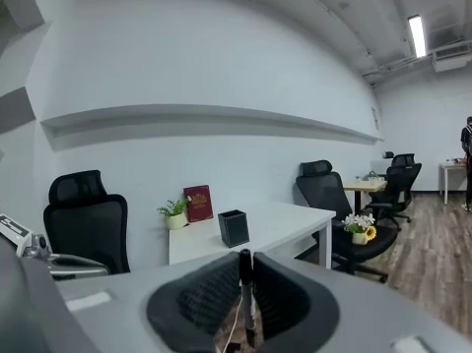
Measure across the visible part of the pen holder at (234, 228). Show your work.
Actual span ≈ 9.9 cm
Edge pixels: (221, 231), (247, 226)
Span in the image = √((247 − 221)² + (231 − 226)²) = 26 px
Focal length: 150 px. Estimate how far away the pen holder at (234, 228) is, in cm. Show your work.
Depth = focal length × actual span ÷ span in the image = 150 × 9.9 ÷ 26 = 57.1 cm
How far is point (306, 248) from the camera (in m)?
1.540
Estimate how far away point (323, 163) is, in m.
1.442
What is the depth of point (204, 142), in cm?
100.9
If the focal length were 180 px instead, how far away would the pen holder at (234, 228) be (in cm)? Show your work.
Depth = focal length × actual span ÷ span in the image = 180 × 9.9 ÷ 26 = 68.5 cm
